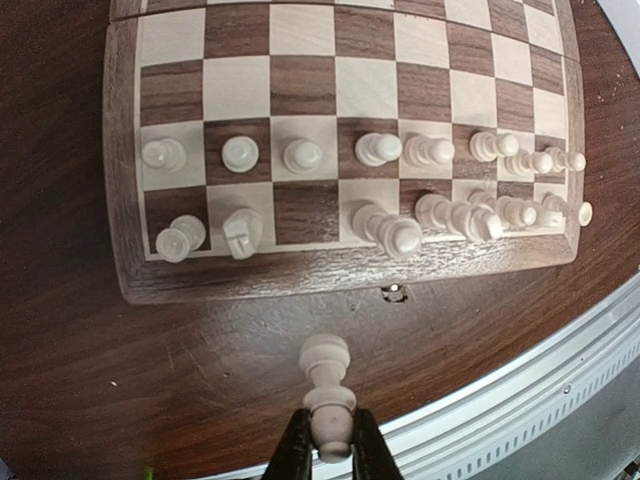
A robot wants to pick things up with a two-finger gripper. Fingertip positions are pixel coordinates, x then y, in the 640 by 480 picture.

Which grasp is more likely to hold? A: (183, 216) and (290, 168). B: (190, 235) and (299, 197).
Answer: B

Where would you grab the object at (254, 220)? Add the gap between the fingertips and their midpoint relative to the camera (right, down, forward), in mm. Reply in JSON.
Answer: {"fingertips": [[227, 195], [264, 252]], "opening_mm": 30, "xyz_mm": [-36, -11, 142]}

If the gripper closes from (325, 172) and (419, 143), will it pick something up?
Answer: No

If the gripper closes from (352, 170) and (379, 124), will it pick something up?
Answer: Yes

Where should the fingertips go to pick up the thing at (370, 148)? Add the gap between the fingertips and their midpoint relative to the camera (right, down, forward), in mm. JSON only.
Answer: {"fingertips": [[345, 158], [392, 133]], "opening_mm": 25, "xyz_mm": [18, -47, 147]}

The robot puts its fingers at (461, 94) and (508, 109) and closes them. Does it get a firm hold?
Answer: No

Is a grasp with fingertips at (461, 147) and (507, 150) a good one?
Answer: Yes

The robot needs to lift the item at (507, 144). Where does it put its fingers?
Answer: [[474, 171], [499, 121]]

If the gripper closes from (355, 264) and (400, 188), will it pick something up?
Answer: Yes

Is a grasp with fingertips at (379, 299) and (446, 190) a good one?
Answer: No

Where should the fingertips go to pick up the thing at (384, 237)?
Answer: [[349, 287], [410, 167]]

